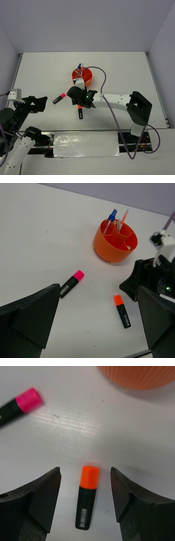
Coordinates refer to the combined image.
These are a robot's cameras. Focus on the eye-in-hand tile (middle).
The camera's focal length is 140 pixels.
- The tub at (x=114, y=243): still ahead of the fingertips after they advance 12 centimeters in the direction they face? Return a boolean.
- true
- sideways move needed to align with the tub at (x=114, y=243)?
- Maybe 42 millimeters right.
